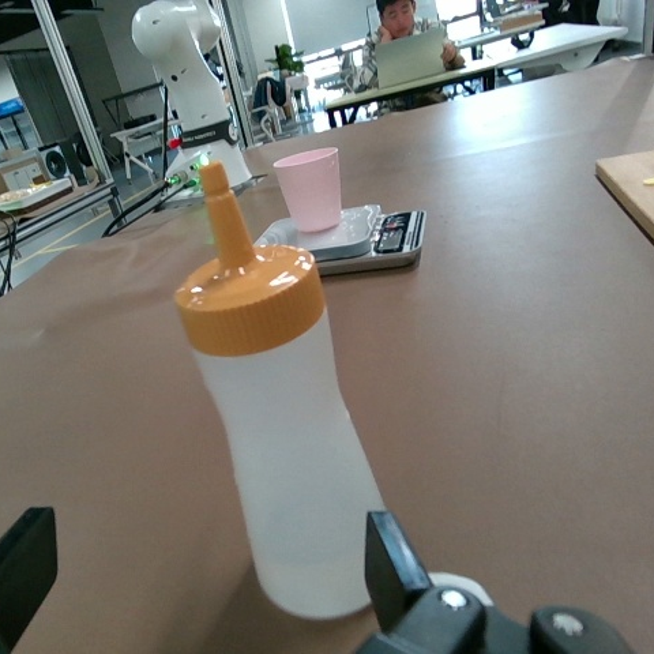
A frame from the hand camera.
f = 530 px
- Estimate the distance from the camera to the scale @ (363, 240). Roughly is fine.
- That's 56 cm.
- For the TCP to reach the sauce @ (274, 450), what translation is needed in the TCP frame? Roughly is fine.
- The sauce is 2 cm to the right, 1 cm up and 3 cm forward.
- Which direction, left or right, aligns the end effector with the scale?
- Right, judging by the image.
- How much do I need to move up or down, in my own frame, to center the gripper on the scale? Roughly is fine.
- Should be 11 cm up.
